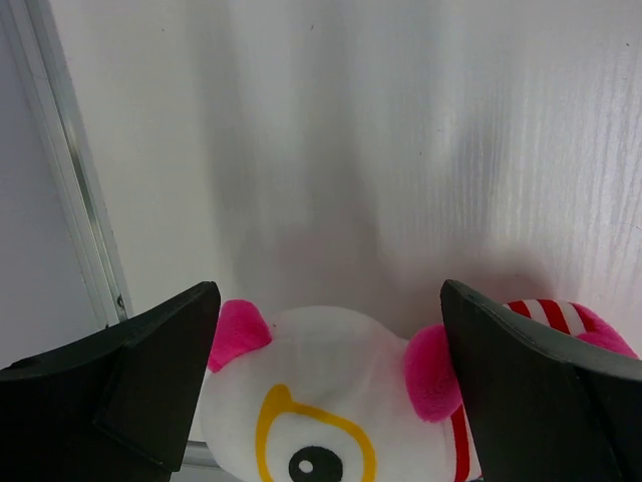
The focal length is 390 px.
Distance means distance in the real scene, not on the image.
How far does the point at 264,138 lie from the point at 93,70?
99mm

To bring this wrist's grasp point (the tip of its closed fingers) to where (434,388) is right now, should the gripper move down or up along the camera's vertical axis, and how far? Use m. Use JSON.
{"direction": "down", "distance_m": 0.032}

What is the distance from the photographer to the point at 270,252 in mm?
221

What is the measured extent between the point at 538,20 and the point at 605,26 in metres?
0.026

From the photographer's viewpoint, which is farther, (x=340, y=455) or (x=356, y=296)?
(x=356, y=296)

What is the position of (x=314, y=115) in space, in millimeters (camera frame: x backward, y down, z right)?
(-191, -61, -6)

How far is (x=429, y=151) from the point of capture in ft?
0.610

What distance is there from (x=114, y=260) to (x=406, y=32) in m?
0.224

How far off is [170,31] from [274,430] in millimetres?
187

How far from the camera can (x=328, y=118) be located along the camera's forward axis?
0.190 metres

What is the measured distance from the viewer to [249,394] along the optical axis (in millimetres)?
144

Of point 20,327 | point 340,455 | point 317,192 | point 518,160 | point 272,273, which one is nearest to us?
point 340,455

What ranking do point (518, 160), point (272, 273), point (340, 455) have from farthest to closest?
point (272, 273), point (518, 160), point (340, 455)

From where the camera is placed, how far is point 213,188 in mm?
214

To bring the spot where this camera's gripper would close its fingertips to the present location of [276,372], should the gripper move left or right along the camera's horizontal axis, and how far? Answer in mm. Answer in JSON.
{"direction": "left", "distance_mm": 19}

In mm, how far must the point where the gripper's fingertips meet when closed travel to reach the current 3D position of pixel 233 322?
40

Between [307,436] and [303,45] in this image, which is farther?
[303,45]

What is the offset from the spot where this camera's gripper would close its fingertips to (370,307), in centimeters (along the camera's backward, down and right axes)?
(-7.2, 1.8, 2.4)

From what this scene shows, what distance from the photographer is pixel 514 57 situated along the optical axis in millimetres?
166

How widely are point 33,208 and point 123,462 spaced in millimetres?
242

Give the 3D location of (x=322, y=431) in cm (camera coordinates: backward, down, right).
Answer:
(-13.6, 6.6, -0.1)

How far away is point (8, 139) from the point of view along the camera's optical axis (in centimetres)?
24.5

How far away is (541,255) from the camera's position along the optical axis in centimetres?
19.3

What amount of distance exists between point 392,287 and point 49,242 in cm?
23.8

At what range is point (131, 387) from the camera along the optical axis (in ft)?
0.286

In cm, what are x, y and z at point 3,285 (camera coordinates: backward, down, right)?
(-24.8, 2.8, -20.7)
